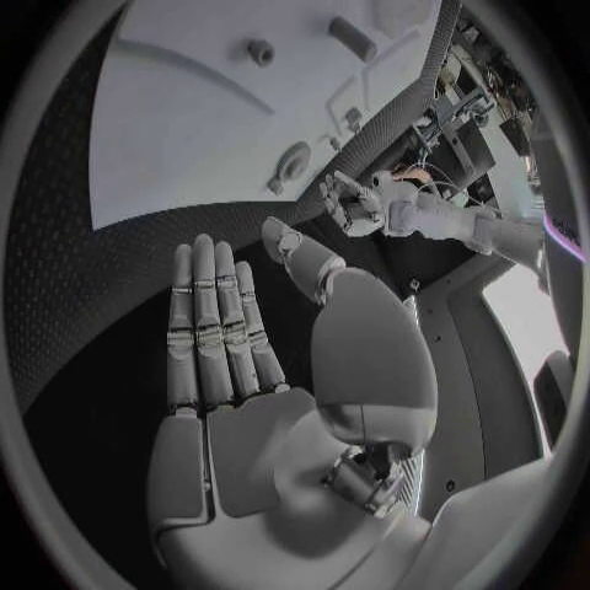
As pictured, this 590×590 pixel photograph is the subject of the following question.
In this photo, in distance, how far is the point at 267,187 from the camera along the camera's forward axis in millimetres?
240

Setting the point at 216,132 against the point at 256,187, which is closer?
the point at 216,132

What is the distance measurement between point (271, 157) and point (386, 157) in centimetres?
143.3

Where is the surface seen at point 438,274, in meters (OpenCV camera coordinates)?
(2.445, -0.256, 2.079)

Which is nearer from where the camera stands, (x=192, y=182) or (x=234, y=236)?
(x=192, y=182)

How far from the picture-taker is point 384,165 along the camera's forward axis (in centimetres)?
112.0

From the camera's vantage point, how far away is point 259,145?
0.15m

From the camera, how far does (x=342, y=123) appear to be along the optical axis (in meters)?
0.21

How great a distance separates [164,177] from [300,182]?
27.1cm

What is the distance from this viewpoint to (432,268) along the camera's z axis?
210.9cm

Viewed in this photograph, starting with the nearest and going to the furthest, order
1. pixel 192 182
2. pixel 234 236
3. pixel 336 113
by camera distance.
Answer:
pixel 192 182 < pixel 336 113 < pixel 234 236

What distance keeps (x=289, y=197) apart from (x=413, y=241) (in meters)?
2.65

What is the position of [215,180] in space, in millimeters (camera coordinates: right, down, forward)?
(-80, -98, 151)

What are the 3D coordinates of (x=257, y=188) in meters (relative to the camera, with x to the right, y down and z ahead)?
(-0.049, -0.126, 0.224)

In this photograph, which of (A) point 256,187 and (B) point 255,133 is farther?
(A) point 256,187

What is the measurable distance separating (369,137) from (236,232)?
0.40 m

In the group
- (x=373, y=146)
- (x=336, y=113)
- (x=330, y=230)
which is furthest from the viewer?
(x=330, y=230)

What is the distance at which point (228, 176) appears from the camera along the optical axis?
6.32 inches

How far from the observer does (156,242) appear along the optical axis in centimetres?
15.3

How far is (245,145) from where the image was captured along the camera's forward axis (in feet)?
0.46

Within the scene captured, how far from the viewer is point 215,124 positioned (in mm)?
99

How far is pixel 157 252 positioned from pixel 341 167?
0.47m

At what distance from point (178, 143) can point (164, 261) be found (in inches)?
5.81
